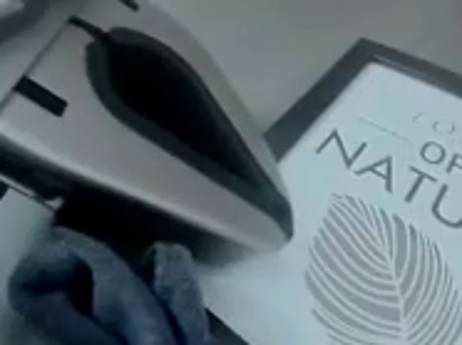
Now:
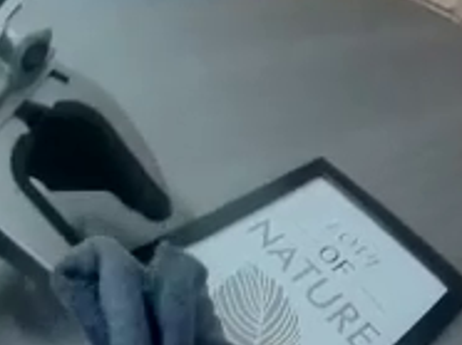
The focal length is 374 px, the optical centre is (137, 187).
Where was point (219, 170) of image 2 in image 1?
[240, 88]
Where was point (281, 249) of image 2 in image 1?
[372, 163]
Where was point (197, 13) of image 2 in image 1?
out of view
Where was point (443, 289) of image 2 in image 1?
out of view
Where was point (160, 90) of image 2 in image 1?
hidden
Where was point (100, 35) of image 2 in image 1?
out of view
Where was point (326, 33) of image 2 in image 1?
out of view
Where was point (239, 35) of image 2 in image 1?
out of view
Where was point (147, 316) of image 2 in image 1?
on the gripper
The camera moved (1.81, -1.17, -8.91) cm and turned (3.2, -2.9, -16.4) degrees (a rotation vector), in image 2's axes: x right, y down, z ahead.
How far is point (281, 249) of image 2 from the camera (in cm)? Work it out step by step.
Match in image 1: (372, 163)
Lens distortion: too large to triangulate
Estimated depth: about 24.0 cm
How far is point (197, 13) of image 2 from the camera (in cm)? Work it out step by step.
Match in image 1: out of view, so can't triangulate
Estimated depth: about 56.9 cm
